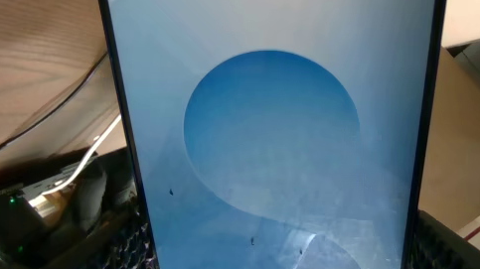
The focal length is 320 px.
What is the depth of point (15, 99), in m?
0.311
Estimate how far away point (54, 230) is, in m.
0.425
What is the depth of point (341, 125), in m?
0.076
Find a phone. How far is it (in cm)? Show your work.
Location: (272, 133)
Edges: (122, 113), (429, 113)
Span in pixels = 429 − 122 = 307 px
Physical span ≈ 7.4 cm
Depth = focal length × physical span ÷ span in pixels = 320 × 7.4 ÷ 307 = 7.7 cm
